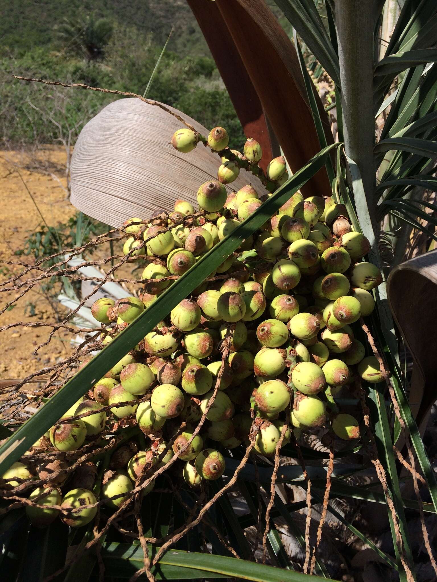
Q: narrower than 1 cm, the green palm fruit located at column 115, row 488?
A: no
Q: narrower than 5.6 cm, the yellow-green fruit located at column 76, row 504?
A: yes
